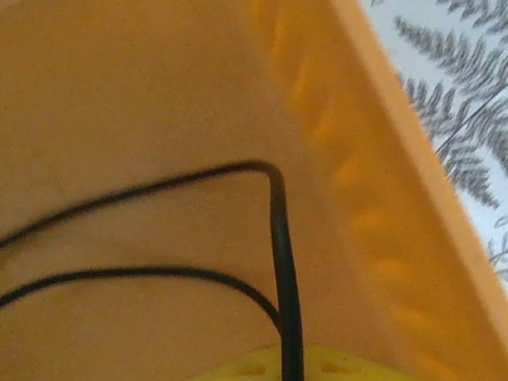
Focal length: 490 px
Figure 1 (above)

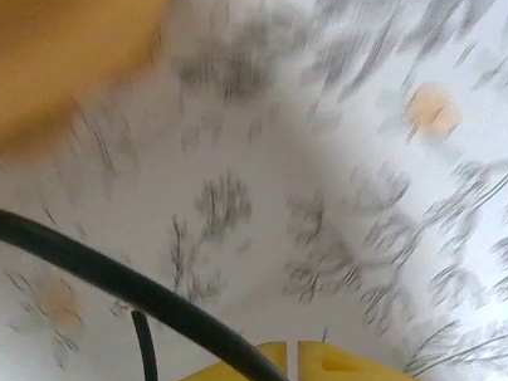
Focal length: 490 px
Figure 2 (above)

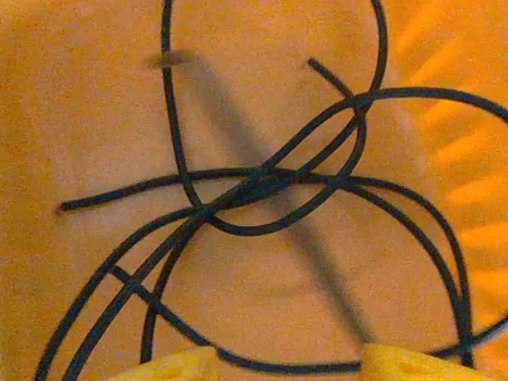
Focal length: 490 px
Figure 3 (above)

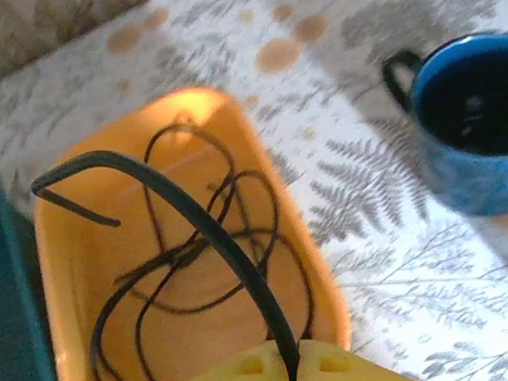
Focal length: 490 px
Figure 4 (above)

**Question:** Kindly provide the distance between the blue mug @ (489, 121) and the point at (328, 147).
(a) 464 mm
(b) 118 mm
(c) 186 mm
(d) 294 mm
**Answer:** b

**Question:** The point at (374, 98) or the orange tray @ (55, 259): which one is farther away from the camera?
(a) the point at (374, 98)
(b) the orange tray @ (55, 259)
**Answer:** a

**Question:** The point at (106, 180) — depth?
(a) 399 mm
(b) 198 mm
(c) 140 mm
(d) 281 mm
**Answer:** a

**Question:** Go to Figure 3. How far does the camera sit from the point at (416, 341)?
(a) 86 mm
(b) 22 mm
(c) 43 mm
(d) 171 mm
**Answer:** d

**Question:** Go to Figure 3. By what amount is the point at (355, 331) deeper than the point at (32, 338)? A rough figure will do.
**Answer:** 27 mm

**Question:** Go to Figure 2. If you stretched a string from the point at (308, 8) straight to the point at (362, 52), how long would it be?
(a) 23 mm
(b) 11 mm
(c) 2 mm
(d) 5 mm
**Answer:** a

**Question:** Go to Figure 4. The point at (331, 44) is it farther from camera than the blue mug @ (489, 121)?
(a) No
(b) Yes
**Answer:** b

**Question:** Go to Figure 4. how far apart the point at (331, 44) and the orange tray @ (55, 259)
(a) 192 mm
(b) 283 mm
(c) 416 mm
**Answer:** b

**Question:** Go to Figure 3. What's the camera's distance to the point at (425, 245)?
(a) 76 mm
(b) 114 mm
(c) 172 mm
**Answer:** c

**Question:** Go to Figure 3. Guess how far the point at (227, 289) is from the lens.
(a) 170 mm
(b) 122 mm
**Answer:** a

